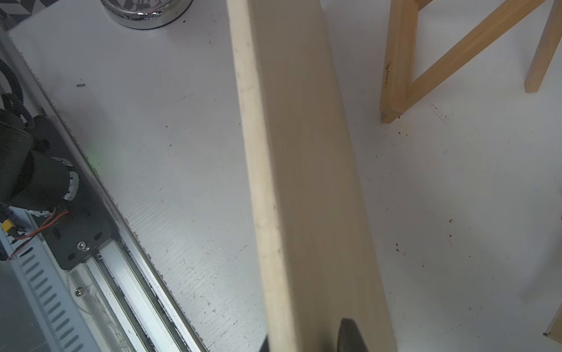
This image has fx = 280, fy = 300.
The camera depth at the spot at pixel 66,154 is three hundred eighty-three millimetres.
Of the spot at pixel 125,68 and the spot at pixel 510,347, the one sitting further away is the spot at pixel 125,68.
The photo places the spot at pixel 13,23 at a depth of four hundred fifty-three millimetres.
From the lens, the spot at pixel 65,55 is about four hundred thirty-five millimetres away.
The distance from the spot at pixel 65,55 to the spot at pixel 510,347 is six hundred ninety-eight millimetres.
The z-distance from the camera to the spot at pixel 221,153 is three hundred eighty-nine millimetres.
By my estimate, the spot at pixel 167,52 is four hundred thirty-two millimetres from the camera.
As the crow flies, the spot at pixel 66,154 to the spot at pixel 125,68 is one hundred forty-one millimetres.
